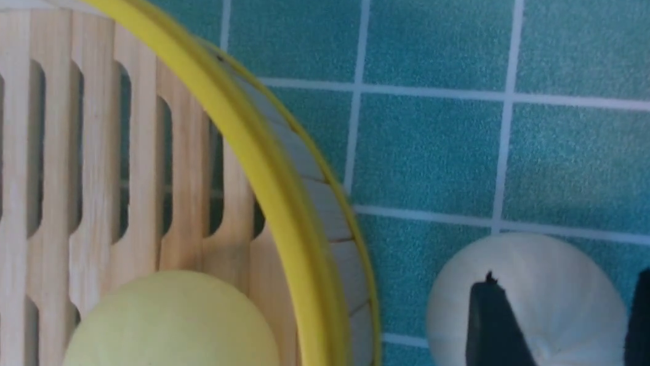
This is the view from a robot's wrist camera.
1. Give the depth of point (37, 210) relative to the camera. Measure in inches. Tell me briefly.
The z-distance from the camera to point (37, 210) is 7.1 in.
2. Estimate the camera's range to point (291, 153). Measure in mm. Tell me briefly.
From the lens, point (291, 153) is about 141 mm away.
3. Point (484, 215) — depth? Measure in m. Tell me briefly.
Point (484, 215) sits 0.172 m from the camera.
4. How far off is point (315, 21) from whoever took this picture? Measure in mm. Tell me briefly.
In camera coordinates, point (315, 21) has a depth of 189 mm.
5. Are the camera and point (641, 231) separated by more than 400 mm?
no
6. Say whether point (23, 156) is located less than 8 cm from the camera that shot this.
no
